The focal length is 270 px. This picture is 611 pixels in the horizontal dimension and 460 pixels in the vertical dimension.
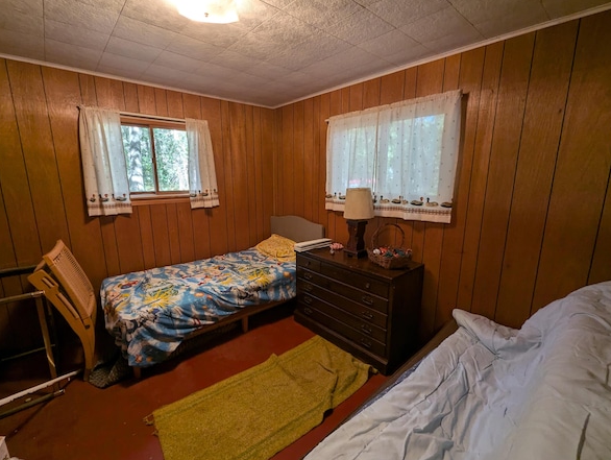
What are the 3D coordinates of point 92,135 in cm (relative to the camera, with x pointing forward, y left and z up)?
(243, 190, 85)

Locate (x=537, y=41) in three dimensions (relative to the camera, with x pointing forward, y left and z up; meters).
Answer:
(1.68, -1.43, 1.16)

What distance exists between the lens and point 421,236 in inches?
92.5

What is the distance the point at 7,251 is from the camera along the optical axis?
224 cm

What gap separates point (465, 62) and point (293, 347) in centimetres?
263

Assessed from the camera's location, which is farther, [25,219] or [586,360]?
[25,219]

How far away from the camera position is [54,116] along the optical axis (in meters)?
2.31

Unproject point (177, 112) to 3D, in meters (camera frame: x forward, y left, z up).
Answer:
(2.93, 1.37, 1.27)

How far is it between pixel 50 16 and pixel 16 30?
40 centimetres

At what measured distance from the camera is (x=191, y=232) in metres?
3.17

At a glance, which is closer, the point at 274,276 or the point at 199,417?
the point at 199,417

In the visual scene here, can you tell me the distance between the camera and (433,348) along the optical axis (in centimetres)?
169

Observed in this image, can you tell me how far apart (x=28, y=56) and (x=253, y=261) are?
2545 mm

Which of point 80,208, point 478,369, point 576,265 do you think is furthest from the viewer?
point 80,208

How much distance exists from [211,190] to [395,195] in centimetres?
206

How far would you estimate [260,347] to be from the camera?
245cm

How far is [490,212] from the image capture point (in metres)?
1.98

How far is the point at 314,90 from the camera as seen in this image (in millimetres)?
2964

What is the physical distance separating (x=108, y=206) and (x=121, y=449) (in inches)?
77.2

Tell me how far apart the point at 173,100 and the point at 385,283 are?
2796 mm

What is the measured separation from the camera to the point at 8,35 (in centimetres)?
179

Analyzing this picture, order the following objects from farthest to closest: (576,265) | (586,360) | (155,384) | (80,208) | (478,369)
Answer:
(80,208) → (155,384) → (576,265) → (478,369) → (586,360)

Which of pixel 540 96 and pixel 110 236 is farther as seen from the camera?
pixel 110 236
